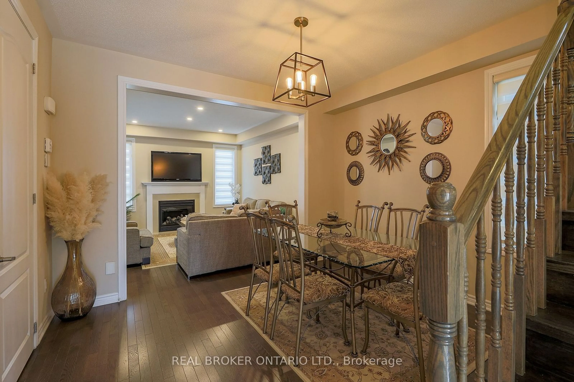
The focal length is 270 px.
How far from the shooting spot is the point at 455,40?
9.20ft

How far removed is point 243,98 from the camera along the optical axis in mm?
3781

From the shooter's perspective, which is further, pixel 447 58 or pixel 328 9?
pixel 447 58

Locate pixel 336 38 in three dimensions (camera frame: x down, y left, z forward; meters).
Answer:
(-1.54, -0.50, 2.72)

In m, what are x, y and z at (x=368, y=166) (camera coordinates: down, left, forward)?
(-0.38, -1.24, 4.09)

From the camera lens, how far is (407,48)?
2953mm

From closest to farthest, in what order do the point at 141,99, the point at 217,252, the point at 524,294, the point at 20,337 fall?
the point at 524,294 < the point at 20,337 < the point at 217,252 < the point at 141,99

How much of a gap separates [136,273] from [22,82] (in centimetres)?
279

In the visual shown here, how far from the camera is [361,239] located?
2496 millimetres

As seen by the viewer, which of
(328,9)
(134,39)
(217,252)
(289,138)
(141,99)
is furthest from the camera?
(289,138)

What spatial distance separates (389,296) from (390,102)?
282 cm

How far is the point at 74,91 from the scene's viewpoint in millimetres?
2809

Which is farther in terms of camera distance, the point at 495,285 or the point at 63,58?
the point at 63,58

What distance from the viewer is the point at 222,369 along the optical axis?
1871 millimetres

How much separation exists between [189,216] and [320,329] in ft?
7.34

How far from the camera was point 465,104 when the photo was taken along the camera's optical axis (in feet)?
9.75

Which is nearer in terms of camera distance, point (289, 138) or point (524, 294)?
point (524, 294)

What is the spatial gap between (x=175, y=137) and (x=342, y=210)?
4.96 m

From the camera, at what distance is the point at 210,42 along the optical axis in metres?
2.81

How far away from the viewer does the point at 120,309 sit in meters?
2.78

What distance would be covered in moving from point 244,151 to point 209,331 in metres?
6.33

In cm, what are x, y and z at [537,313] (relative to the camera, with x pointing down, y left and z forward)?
(49, -100, 108)

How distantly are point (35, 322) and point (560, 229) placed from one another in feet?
11.2
